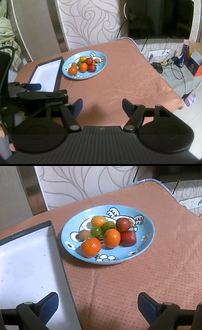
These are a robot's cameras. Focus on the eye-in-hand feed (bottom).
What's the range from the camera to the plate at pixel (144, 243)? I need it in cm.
32.2
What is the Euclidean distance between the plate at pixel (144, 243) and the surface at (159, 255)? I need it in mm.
42
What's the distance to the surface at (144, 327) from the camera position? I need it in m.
0.214
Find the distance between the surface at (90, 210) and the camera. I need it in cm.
41.9
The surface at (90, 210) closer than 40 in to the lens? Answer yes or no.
yes
